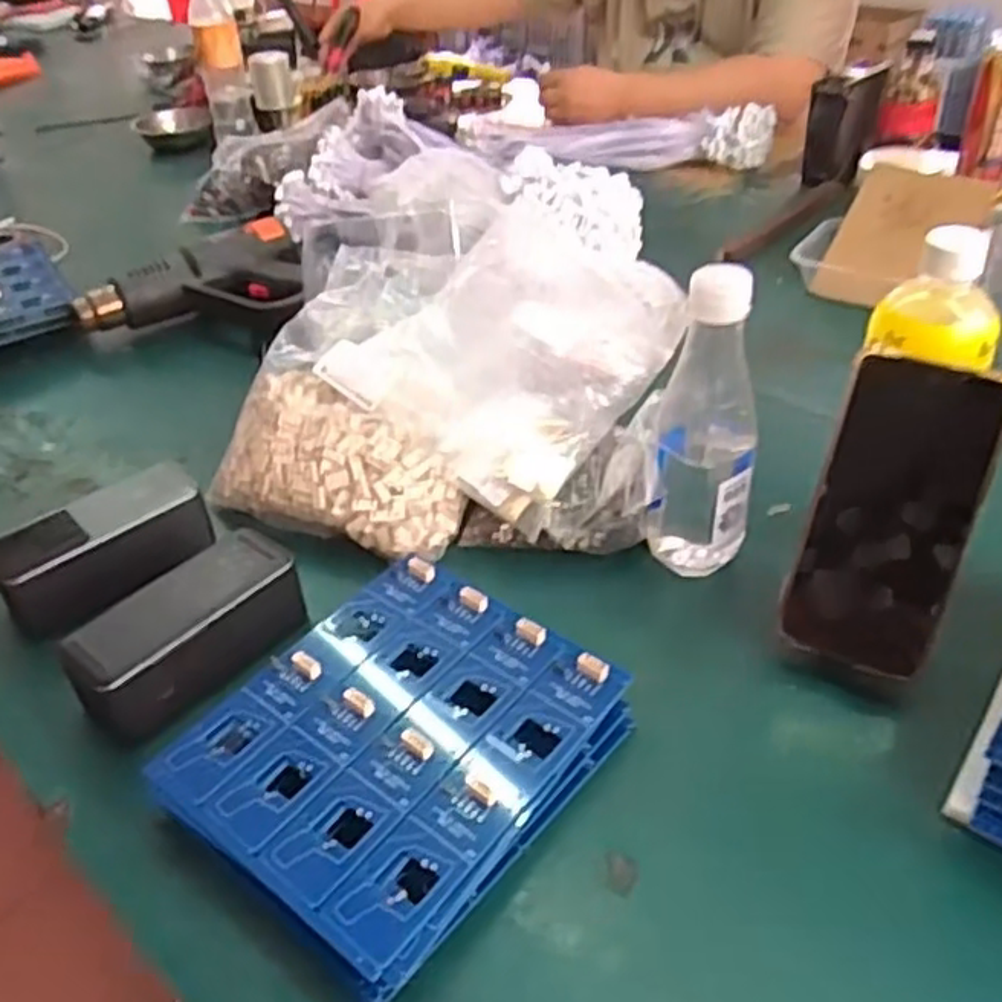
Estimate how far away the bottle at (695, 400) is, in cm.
53.9
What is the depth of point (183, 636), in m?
0.50
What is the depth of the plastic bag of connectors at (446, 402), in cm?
70.3
